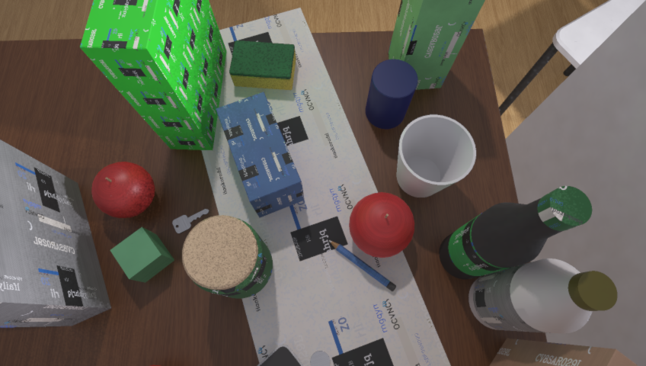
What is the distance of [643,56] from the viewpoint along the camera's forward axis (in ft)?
1.949

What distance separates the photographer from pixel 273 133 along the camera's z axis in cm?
47.1

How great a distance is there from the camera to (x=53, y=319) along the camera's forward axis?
413 mm

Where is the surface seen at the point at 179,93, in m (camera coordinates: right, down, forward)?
(-0.154, -0.096, 0.416)

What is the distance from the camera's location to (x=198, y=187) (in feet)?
1.734

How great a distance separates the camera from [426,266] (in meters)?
0.494

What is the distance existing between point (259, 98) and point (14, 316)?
332mm

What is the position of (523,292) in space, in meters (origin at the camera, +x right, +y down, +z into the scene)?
(0.182, 0.099, 0.353)

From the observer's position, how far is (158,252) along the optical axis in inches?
17.95

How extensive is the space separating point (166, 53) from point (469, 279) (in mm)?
433

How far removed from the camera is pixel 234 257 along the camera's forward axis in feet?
1.239

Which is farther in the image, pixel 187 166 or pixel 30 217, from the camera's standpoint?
pixel 187 166

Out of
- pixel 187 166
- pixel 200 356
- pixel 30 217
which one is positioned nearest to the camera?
pixel 30 217

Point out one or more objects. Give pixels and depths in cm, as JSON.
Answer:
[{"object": "box", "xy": [162, 63], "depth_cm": 37.3}, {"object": "bottle", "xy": [512, 232], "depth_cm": 33.4}, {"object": "key", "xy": [187, 221], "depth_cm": 51.0}]

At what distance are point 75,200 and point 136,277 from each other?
142 mm

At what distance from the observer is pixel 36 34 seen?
1684 millimetres

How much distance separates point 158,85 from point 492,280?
410mm

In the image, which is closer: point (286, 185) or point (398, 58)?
point (286, 185)
